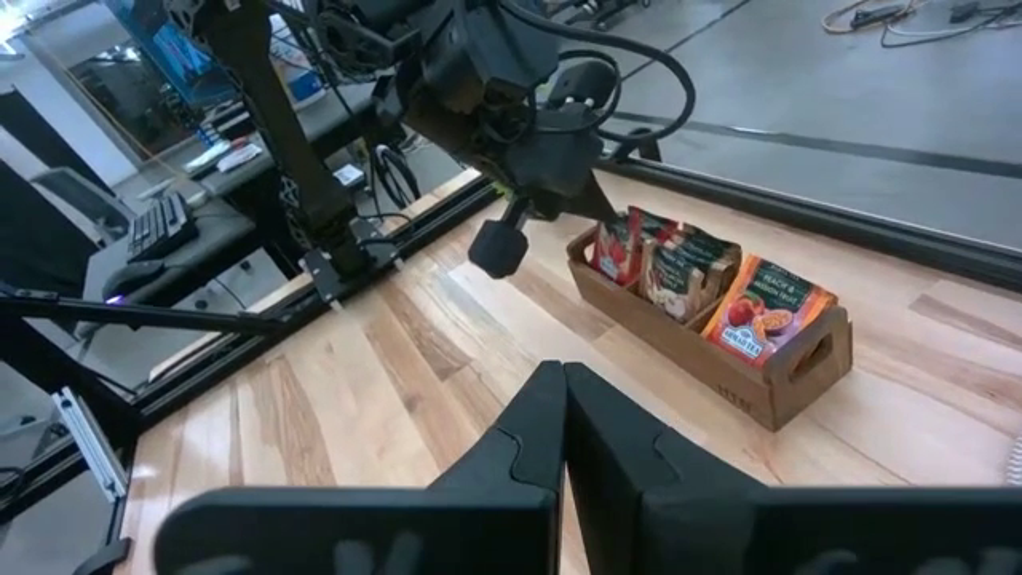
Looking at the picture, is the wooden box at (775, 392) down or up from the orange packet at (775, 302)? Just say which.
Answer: Down.
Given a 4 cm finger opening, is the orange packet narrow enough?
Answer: No.
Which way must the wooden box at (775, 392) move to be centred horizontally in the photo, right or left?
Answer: Left.
